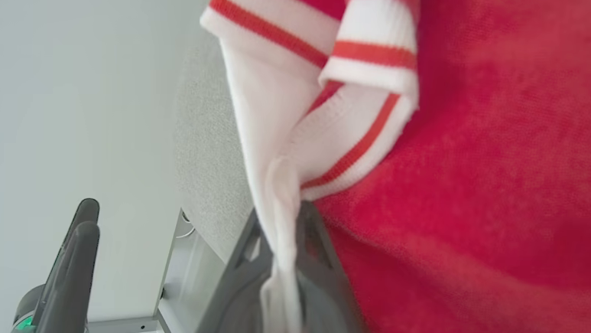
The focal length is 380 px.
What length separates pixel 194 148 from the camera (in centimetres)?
40.1

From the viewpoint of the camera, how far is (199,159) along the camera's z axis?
391mm

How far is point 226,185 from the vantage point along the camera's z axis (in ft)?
1.092

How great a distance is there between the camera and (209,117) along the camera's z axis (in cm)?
37.4

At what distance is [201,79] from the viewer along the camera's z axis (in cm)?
40.4
